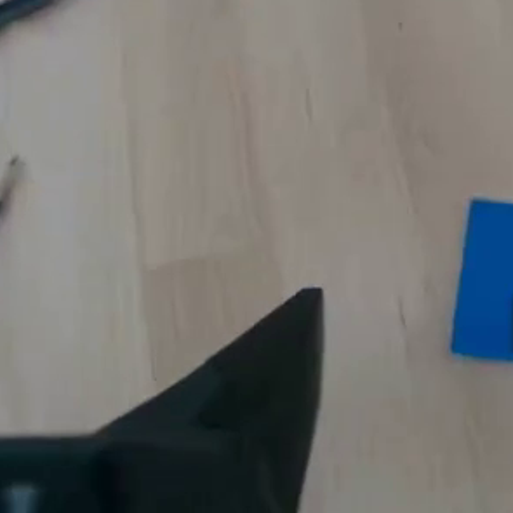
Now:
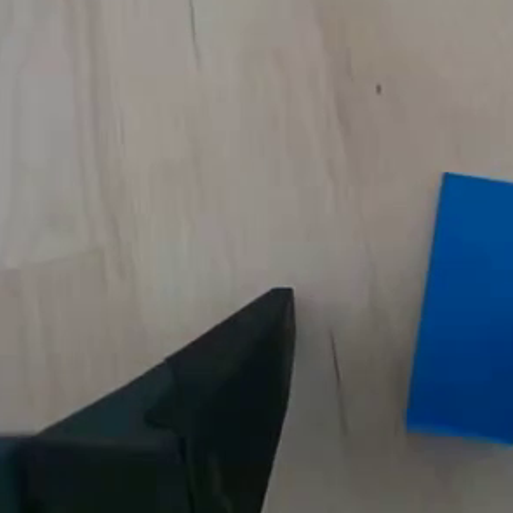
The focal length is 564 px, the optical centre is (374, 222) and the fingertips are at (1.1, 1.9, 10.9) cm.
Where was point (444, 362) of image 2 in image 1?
[471, 318]
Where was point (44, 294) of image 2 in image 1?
[222, 276]
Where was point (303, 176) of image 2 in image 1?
[380, 201]
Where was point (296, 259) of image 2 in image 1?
[376, 256]
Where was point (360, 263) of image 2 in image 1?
[417, 257]
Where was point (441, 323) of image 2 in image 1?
[469, 301]
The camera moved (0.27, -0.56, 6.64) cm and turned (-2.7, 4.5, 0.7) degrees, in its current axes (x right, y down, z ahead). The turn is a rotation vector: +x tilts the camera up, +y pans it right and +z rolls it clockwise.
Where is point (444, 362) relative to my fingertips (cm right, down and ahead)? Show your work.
In image 1: (471, 318)
Lens distortion: small
Corrected for the turn = (471, 318) rotated by (2.7, -4.5, -0.7) degrees = (426, 289)
Parallax in y = 289 - 362 = -73 px
Pixels from centre = 289 - 222 = 67 px
Depth = (focal length × move down - pixels from centre × move ahead) / parallax = (564 × (-0.56) - 67 × 6.64) / (-73) = (-315.84 - 444.88) / (-73) = -760.72 / (-73) = 10.4 cm
Right of the camera = (x - centre x) × depth / focal length = (444 - 374) × 10.4 / 564 = 1.3 cm
Down from the camera = (y - centre y) × depth / focal length = (362 - 222) × 10.4 / 564 = 2.6 cm
Offset = (right, down, depth) - fingertips = (1.3, 2.6, 10.4) - (1.1, 1.9, 10.9) = (0.2, 0.7, -0.5) cm
Between the fingers? yes
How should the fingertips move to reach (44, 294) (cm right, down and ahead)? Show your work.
In image 1: (222, 276)
Lens distortion: small
Corrected for the turn = (222, 276) rotated by (2.7, -4.5, -0.7) degrees = (175, 252)
Parallax in x = 175 - 44 = 131 px
Pixels from centre = 175 - 374 = -199 px
Depth = (focal length × move right - pixels from centre × move ahead) / parallax = (564 × 0.27 - (-199) × 6.64) / 131 = (152.28 - (-1321.36)) / 131 = 1473.64 / 131 = 11.2 cm
Right of the camera = (x - centre x) × depth / focal length = (44 - 374) × 11.2 / 564 = -6.6 cm
Down from the camera = (y - centre y) × depth / focal length = (294 - 222) × 11.2 / 564 = 1.4 cm
Offset = (right, down, depth) - fingertips = (-6.6, 1.4, 11.2) - (1.1, 1.9, 10.9) = (-7.7, -0.5, 0.3) cm
Between the fingers? no
